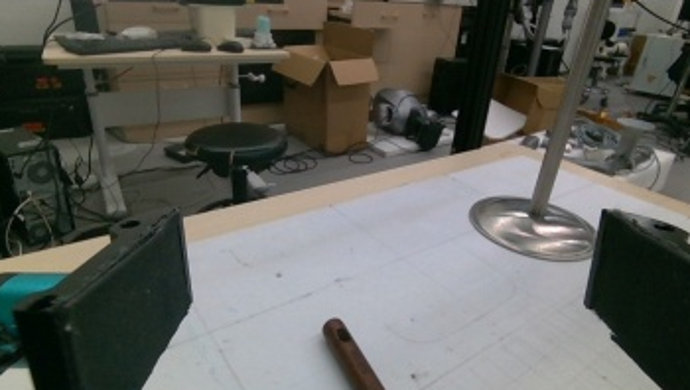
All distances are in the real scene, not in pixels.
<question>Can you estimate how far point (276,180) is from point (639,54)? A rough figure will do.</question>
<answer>I get 418 cm.</answer>
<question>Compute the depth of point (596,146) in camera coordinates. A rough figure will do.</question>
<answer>I'd say 222 cm.</answer>
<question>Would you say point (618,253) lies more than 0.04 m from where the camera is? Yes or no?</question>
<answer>yes</answer>
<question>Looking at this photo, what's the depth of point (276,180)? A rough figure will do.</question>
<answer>Approximately 215 cm.</answer>
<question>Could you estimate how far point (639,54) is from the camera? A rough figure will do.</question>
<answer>Somewhere near 431 cm.</answer>
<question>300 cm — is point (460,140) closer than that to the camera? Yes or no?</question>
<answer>yes</answer>
